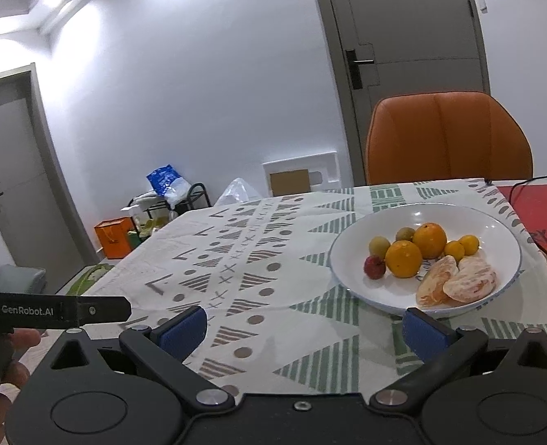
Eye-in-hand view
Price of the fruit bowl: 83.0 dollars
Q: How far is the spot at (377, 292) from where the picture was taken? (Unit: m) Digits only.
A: 0.29
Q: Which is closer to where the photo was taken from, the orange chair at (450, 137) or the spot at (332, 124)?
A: orange chair at (450, 137)
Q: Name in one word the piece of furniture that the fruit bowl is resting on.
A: Table
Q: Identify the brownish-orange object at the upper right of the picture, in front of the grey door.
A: A chair back
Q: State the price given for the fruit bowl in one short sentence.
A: The fruit bowl is priced at 83.0 dollars.
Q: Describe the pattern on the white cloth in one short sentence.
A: It has rows of striped leaf-like shapes in green and greyish brown.
